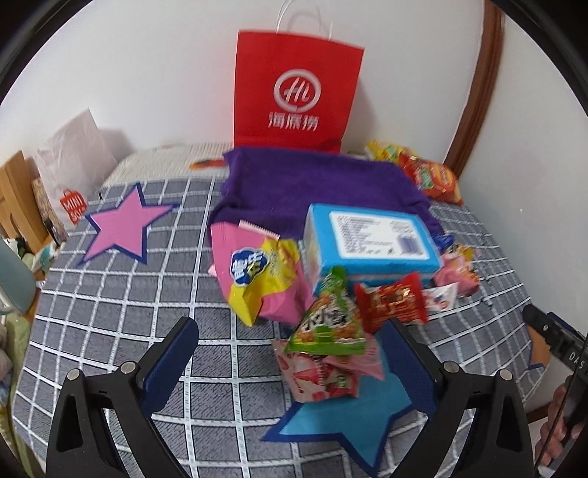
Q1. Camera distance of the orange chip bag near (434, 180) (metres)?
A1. Roughly 0.417 m from the viewpoint.

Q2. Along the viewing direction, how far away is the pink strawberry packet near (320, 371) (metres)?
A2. Its depth is about 0.167 m.

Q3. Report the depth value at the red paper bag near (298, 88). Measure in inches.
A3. Maybe 12.8 in.

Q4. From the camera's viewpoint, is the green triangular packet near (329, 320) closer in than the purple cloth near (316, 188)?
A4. Yes.

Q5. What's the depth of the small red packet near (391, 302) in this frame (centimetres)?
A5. Estimated at 20.7 cm.

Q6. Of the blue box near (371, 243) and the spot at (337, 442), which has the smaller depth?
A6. The spot at (337, 442) is in front.

